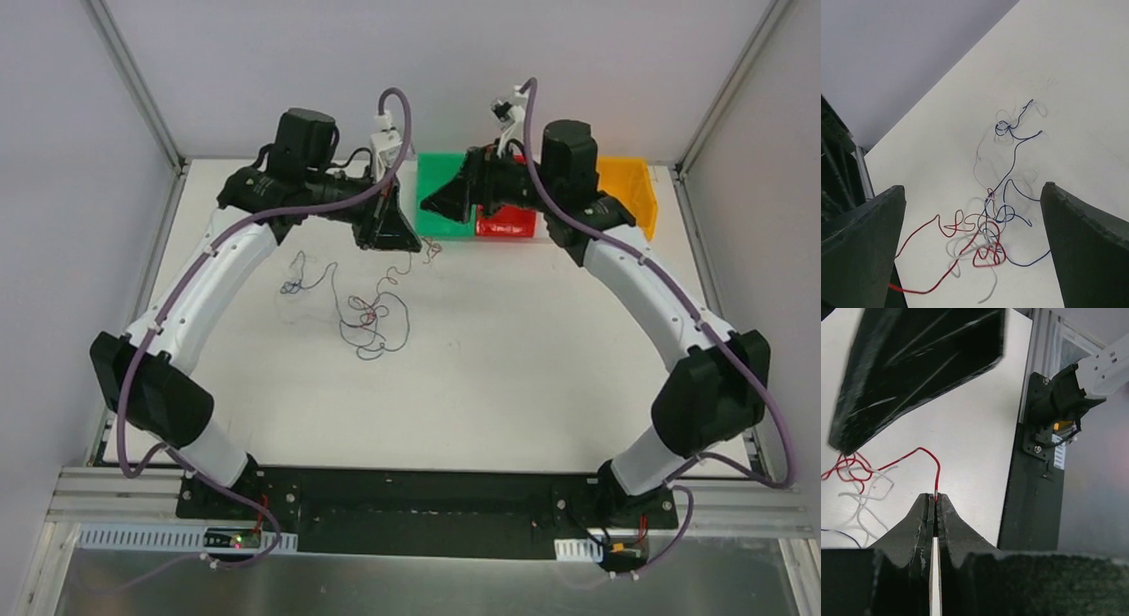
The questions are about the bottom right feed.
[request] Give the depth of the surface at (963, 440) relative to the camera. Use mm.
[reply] 512
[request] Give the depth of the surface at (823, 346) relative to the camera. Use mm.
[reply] 425
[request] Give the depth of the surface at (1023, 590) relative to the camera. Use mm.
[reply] 31
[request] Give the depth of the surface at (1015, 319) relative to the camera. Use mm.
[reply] 659
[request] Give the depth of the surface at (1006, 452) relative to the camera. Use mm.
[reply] 553
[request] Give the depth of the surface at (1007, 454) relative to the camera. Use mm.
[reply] 553
